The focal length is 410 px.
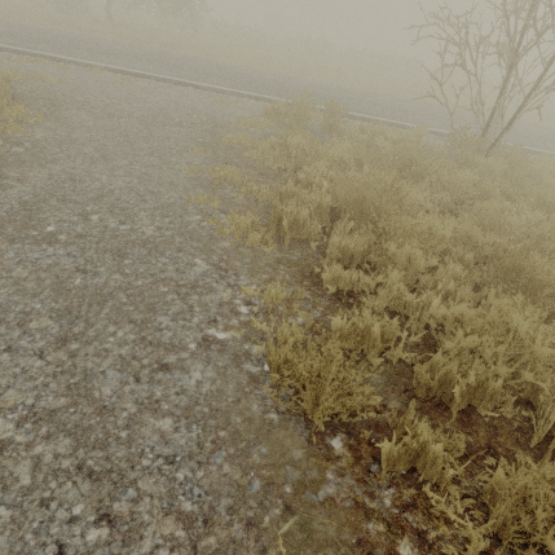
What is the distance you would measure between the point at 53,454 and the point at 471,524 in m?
2.24

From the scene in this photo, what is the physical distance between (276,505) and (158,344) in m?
1.41

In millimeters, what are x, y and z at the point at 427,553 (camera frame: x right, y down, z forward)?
(763, 1381, 2160)

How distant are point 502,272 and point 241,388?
2.84 metres

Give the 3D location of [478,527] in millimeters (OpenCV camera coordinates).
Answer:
(1096, 1348, 2301)

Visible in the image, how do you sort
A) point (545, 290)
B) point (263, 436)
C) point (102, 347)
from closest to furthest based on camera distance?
point (263, 436), point (102, 347), point (545, 290)

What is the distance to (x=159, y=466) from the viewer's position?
236cm

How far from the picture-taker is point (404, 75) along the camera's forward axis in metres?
25.3

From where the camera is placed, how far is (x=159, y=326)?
329 cm

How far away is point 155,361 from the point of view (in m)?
2.99

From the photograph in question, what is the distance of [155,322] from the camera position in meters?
3.32

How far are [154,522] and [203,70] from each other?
539 inches

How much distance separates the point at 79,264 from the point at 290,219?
2175 millimetres

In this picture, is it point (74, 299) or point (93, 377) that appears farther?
point (74, 299)

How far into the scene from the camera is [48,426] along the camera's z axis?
2.48 m

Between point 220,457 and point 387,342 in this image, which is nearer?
point 220,457

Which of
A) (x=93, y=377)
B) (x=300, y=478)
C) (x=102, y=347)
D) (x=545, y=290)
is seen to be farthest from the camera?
(x=545, y=290)

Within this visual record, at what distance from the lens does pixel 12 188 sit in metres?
4.93

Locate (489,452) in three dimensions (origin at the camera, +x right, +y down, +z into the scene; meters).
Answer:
(1.39, 1.13, 2.72)

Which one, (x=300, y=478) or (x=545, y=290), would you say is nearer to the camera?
(x=300, y=478)

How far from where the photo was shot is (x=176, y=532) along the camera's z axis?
2102 millimetres

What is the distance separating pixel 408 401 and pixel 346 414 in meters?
0.63

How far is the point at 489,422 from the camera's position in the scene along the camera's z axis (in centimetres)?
293
